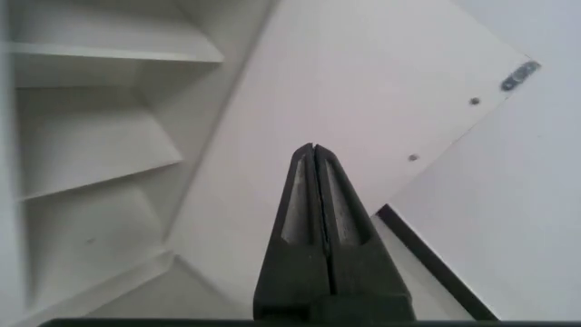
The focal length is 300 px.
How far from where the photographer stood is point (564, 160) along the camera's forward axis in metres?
0.56

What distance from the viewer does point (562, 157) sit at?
55.5 cm
